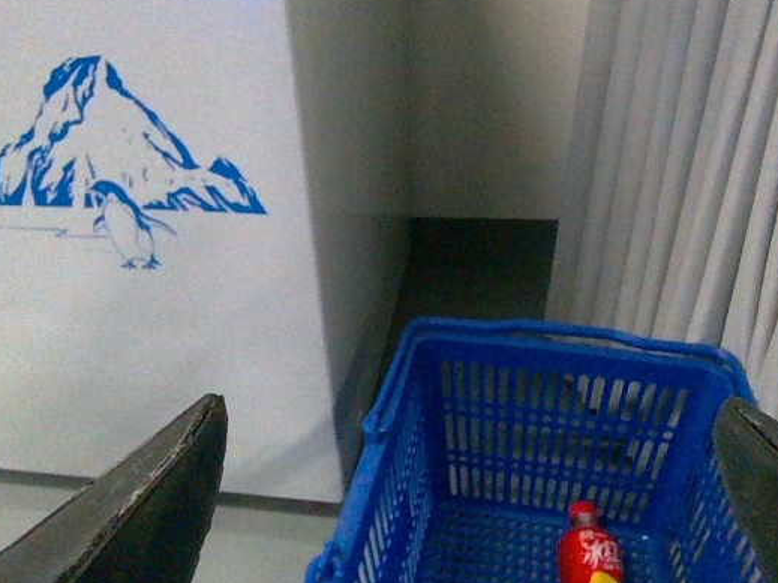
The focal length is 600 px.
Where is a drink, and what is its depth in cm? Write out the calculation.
Pixel: (588, 579)
Edges: (559, 576), (623, 565)
Span in pixels = √((623 - 559)² + (576 - 565)²) = 65 px
True span ≈ 6.3 cm
Distance = focal length · true span / span in pixels = 600 · 6.3 / 65 = 58.2 cm
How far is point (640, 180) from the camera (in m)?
0.663
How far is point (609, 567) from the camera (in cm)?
57.8
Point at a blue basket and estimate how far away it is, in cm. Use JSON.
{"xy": [402, 426], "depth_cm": 55.5}
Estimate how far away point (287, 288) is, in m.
0.510
